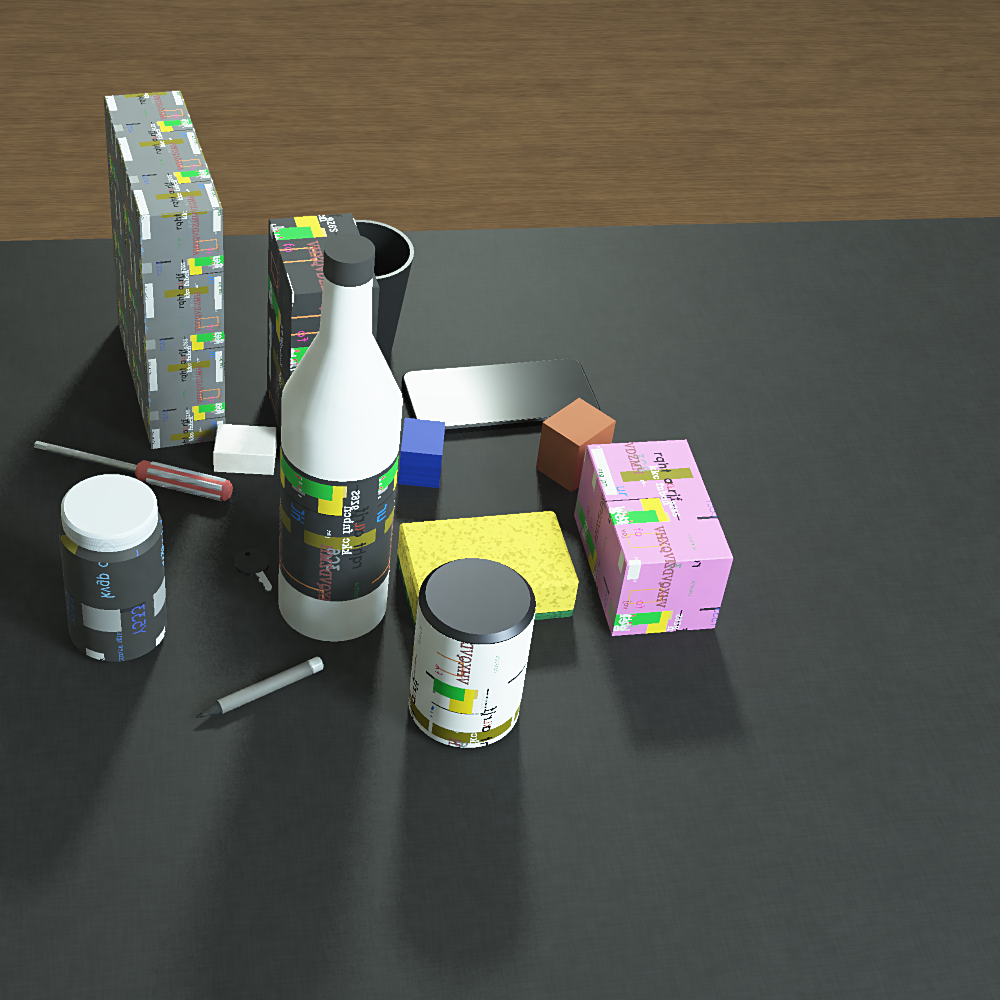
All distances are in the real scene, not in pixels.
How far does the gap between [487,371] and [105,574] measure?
42.3cm

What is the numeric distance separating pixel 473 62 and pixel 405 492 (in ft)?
7.726

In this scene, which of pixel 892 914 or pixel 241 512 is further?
pixel 241 512

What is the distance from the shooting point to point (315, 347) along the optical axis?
1066mm

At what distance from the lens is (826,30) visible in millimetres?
3753

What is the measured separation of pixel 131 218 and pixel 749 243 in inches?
24.38

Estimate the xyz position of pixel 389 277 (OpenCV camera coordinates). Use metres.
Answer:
(-0.085, -0.172, 1.351)

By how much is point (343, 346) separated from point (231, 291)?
45.1cm

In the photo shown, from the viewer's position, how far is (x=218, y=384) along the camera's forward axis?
4.268ft

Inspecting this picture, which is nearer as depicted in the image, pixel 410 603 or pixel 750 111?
pixel 410 603

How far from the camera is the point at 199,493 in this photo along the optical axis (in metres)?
1.283

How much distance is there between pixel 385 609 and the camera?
4.018ft

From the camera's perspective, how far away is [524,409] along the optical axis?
54.68 inches

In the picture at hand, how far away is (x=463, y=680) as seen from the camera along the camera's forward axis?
43.06 inches

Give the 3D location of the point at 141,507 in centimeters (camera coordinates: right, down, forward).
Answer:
(-22.7, 0.5, 110.8)

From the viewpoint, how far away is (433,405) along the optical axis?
138.2cm

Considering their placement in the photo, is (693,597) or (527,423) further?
(527,423)
